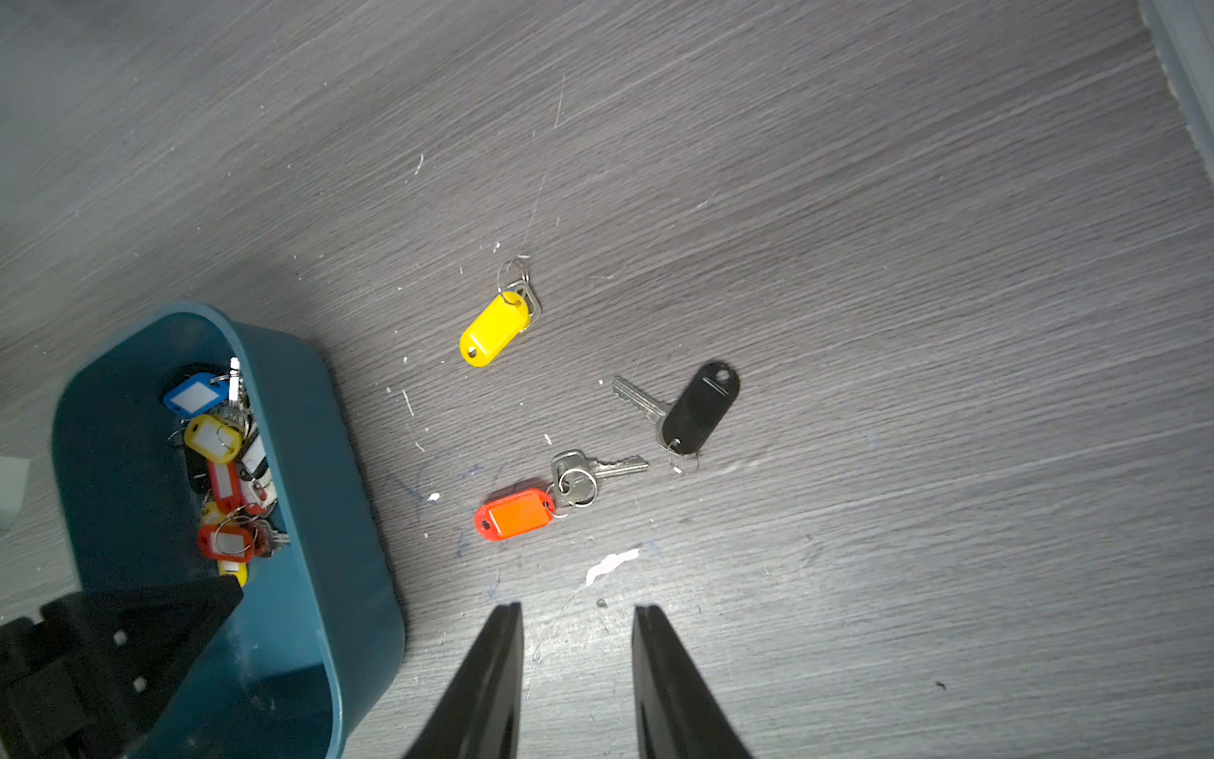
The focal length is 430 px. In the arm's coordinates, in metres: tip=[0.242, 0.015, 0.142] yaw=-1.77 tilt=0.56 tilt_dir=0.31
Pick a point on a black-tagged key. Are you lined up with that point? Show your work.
Black-tagged key: pixel (700, 406)
Where the gripper would land: (668, 490)
Offset right in the image ≈ 0.016 m
Offset up in the image ≈ 0.042 m
Image right, in the arm's axes = (cos(yaw), sin(yaw)) = (cos(-1.77), sin(-1.77)) = (-0.198, -0.980)
Image up, in the arm's axes = (-sin(yaw), cos(yaw)) = (0.980, -0.198)
Move = offset right × image right + offset up × image up = 0.016 × (-0.198, -0.980) + 0.042 × (0.980, -0.198) = (0.038, -0.024) m
New position = tip + move = (0.242, 0.015) + (0.038, -0.024) = (0.280, -0.009) m
Distance to move = √(0.038² + (-0.024)²) = 0.045 m
Lined up (within 0.02 m)? 0.045 ≥ 0.02, so no
